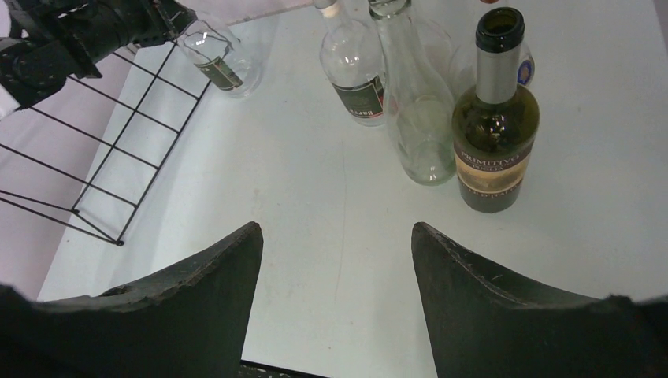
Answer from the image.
From fingertips to the dark green bottle at (492, 134), what's the distance (millimetres)?
203 mm
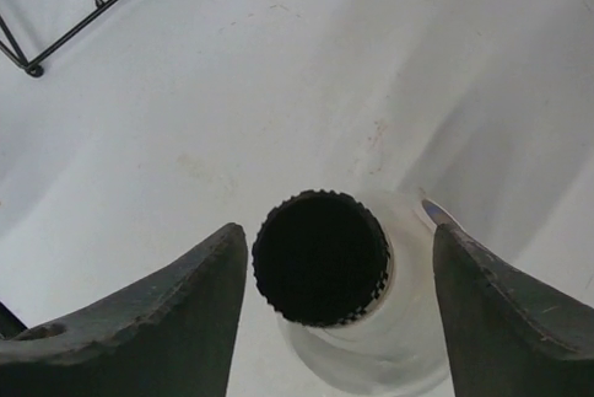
From fingertips to the black ribbed cap, what's the distance (millimetres)?
39 mm
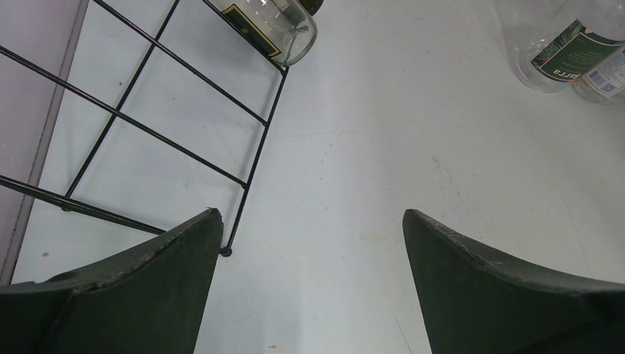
From fingertips to the dark gold-edged label at (253, 32), what's the distance (millimetres)?
314 mm
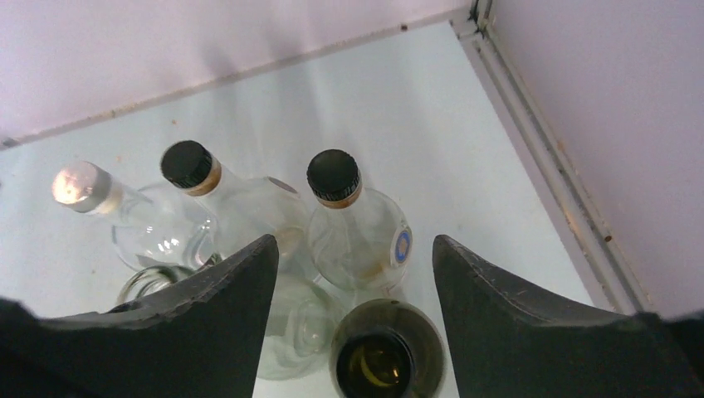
From fingertips to the bottles at (356, 236), what's the distance (millimetres)?
96 mm
